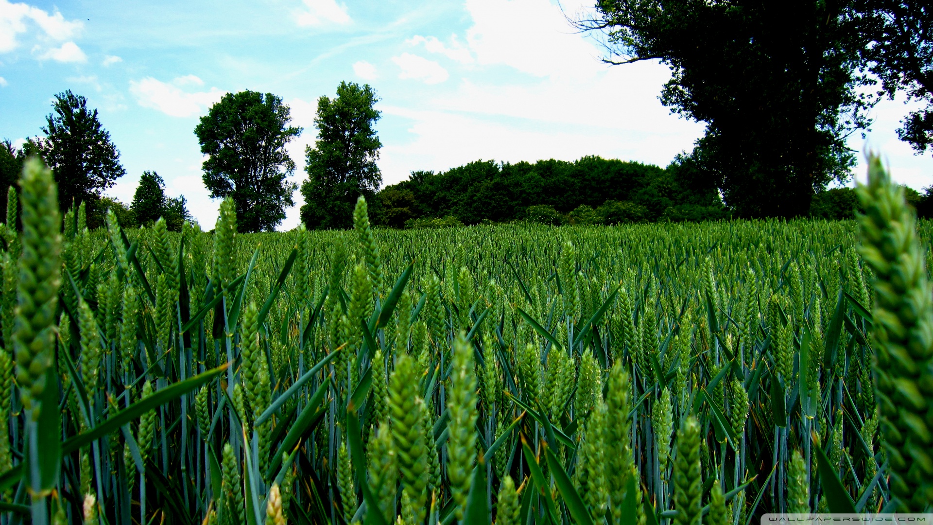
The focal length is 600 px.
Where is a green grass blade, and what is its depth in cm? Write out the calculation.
Position in the image: (140, 408)
Edges: (61, 449), (228, 363)
Size in pixels = sqrt((228 - 61)^2 + (449 - 363)^2) = 188 px
Real size ≈ 10.0 cm
Distance = focal length * real size / size in pixels = 600 * 10.0 / 188 = 31.9 cm
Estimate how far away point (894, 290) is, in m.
0.313
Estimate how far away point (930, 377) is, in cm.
31.4
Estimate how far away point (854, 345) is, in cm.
36.7
